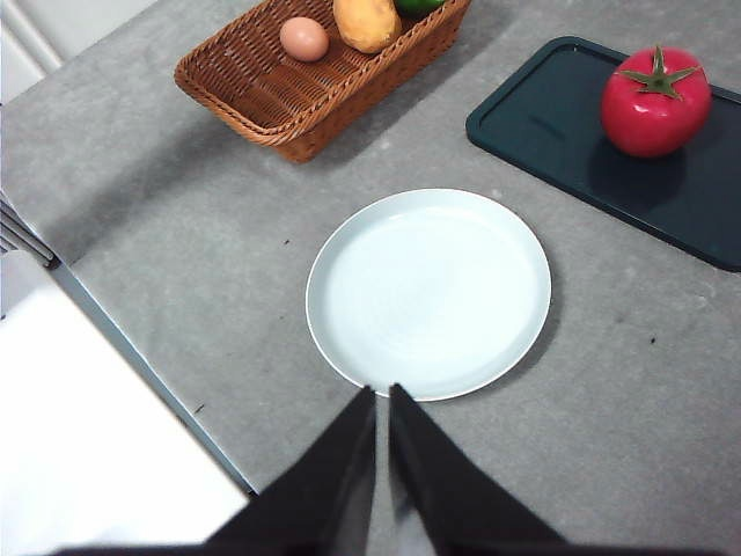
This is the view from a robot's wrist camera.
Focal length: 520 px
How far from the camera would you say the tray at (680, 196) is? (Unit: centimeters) Roughly 40.4 cm from the viewpoint.
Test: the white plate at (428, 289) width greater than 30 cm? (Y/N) N
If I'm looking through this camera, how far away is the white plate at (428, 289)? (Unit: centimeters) That's 40.6 cm.
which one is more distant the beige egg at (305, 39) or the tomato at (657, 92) Looks like the beige egg.
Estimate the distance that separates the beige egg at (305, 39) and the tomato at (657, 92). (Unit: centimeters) roughly 34.5 cm
